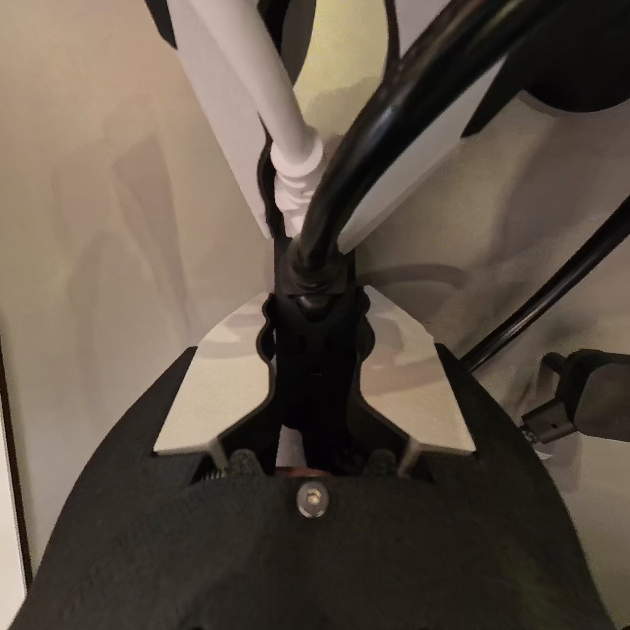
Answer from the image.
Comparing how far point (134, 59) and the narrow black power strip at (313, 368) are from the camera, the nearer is the narrow black power strip at (313, 368).
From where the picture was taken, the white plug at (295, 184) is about 2.9 in away.
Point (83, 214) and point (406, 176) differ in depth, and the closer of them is point (406, 176).
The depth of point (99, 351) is 5.9 in.
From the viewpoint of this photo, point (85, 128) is 5.8 in away.
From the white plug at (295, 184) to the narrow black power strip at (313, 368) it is 3.1 in.
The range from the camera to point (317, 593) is 1.5 in.
